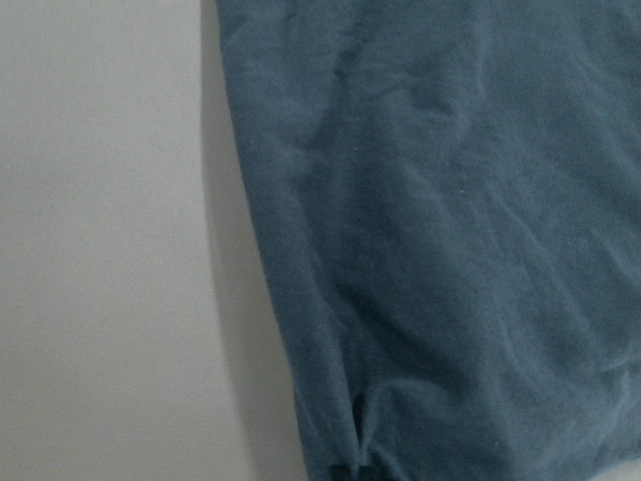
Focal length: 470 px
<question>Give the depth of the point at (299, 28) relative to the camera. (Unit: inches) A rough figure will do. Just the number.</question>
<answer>8</answer>
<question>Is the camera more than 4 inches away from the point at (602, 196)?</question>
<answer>Yes.</answer>
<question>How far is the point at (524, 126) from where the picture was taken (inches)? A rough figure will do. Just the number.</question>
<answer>9</answer>
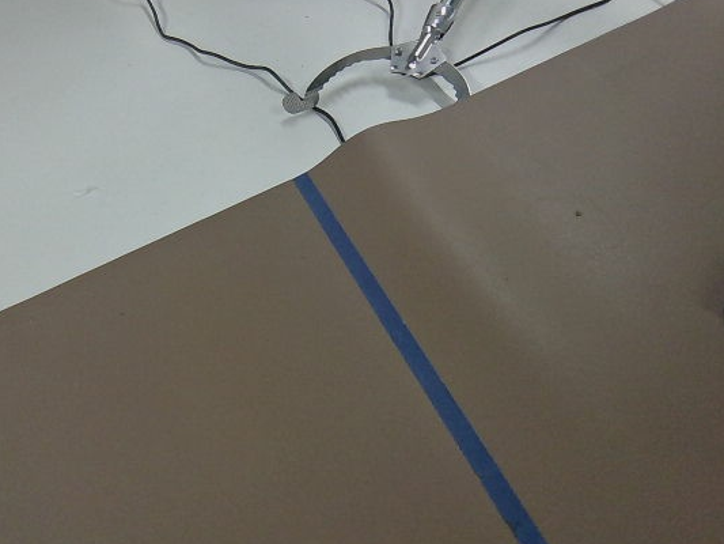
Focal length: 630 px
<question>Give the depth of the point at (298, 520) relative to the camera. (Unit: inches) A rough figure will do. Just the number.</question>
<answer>11</answer>
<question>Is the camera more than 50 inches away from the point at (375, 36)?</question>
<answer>No.</answer>
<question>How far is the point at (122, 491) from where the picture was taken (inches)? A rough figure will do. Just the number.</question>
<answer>12</answer>
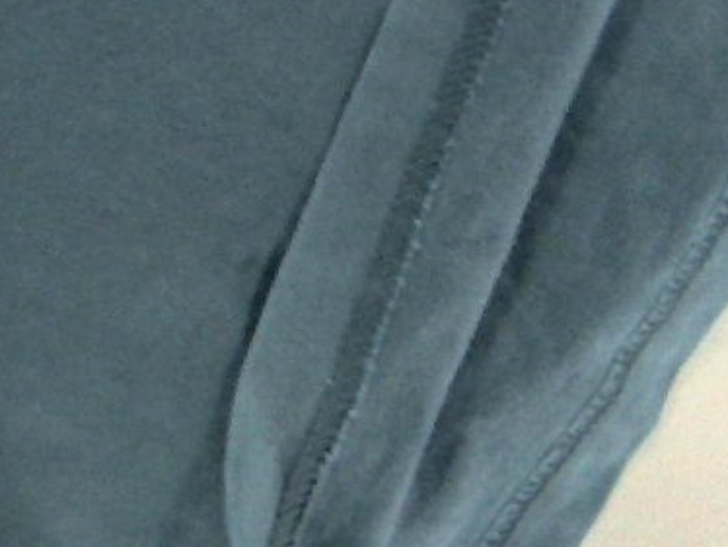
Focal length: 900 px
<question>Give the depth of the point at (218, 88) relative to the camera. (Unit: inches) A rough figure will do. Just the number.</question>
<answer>7</answer>
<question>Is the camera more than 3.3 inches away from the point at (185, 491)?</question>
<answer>Yes.</answer>
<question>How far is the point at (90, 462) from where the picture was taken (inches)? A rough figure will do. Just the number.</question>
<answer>7</answer>
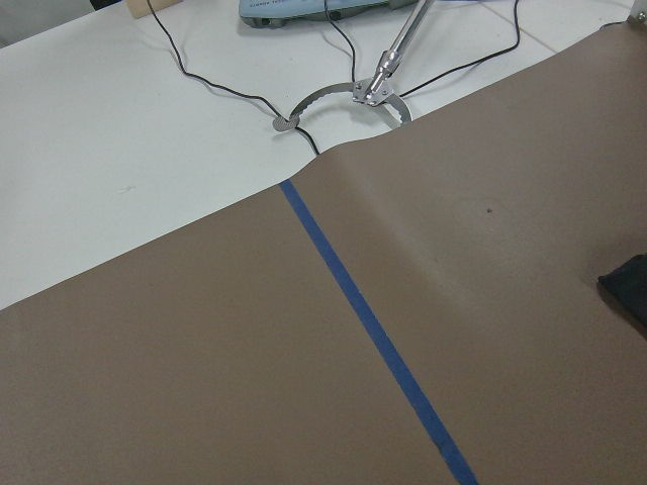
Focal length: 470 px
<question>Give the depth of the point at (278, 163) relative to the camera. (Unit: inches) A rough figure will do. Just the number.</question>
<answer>22</answer>
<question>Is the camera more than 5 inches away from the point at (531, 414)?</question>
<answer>Yes.</answer>
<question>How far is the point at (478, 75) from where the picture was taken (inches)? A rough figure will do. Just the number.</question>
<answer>24</answer>
